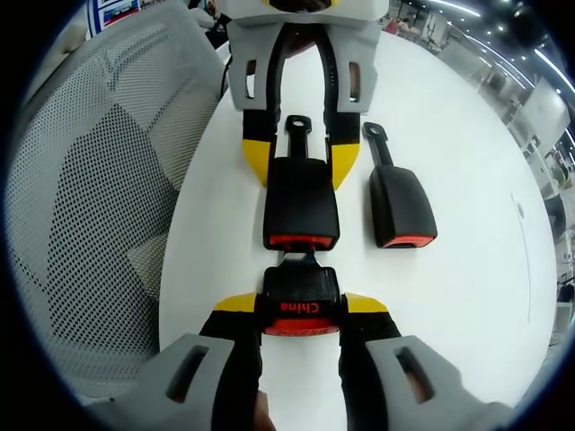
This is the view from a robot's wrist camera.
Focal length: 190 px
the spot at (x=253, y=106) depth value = 0.109 m
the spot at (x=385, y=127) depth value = 0.218 m
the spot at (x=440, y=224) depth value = 0.160 m
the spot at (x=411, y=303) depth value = 0.126 m
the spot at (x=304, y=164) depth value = 0.146 m
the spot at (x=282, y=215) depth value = 0.125 m
